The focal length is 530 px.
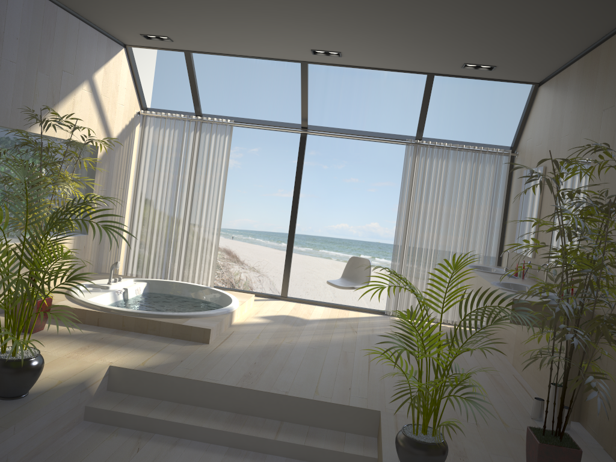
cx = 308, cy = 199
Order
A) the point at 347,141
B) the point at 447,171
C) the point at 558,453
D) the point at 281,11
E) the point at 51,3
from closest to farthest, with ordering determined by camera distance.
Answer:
the point at 558,453, the point at 281,11, the point at 51,3, the point at 447,171, the point at 347,141

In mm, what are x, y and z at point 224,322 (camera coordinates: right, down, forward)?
(-748, 1104, 4778)

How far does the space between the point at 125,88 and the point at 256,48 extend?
69.1 inches

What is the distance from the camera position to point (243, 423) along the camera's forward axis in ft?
11.0

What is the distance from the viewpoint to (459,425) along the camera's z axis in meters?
3.32

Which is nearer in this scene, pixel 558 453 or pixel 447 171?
pixel 558 453

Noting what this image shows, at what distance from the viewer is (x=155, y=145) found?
6609 mm

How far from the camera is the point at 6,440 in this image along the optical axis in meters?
2.60

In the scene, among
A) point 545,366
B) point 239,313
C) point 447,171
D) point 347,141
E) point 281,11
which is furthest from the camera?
point 347,141

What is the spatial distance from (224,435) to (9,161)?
2930 millimetres

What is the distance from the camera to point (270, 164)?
16.6m

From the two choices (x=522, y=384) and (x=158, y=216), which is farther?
(x=158, y=216)

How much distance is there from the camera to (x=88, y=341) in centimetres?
404

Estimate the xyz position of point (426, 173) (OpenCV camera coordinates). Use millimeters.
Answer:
(1372, -296, 6183)

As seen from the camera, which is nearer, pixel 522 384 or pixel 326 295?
pixel 522 384

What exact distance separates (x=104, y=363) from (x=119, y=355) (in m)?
0.18

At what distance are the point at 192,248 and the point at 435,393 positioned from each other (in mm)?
4396

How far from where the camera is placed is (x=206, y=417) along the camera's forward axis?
3379mm

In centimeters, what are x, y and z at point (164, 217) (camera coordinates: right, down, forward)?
(-177, 23, 656)

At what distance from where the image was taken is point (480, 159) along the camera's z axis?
6098 millimetres

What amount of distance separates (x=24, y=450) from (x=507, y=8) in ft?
13.0

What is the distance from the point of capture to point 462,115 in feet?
52.4

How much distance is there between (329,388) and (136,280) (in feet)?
9.92
